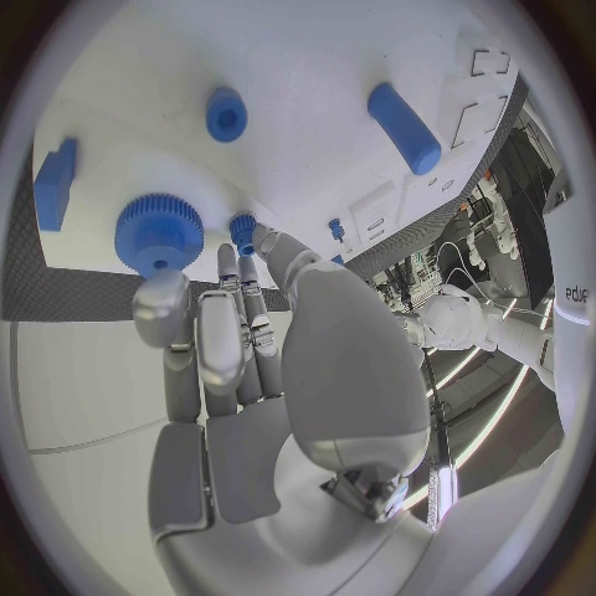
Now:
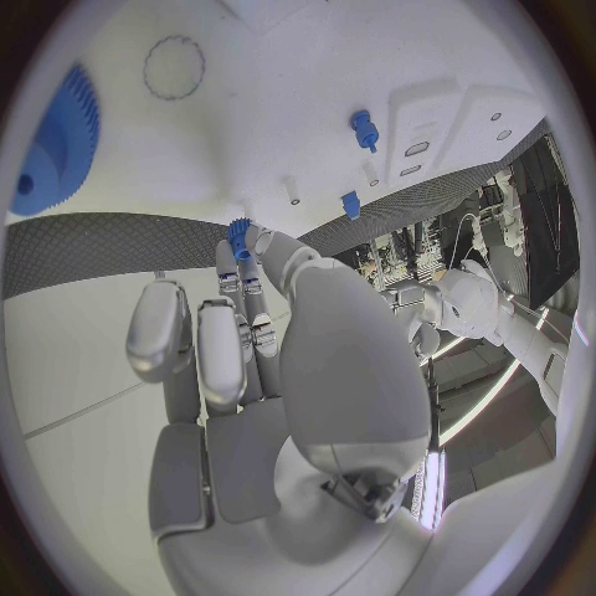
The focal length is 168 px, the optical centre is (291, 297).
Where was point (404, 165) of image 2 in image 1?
[370, 234]
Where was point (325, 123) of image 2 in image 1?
[312, 231]
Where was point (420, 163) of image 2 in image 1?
[382, 229]
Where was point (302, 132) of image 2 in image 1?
[300, 238]
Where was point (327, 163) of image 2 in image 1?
[316, 247]
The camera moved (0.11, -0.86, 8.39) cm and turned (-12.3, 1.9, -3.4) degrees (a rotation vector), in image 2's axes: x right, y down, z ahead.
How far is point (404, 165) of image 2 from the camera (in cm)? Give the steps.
Match in image 1: (370, 234)
Lens distortion: too large to triangulate
Estimated depth ≈ 12.8 cm
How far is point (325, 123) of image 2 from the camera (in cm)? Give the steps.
Match in image 1: (312, 231)
Lens distortion: too large to triangulate
Estimated depth ≈ 8.2 cm
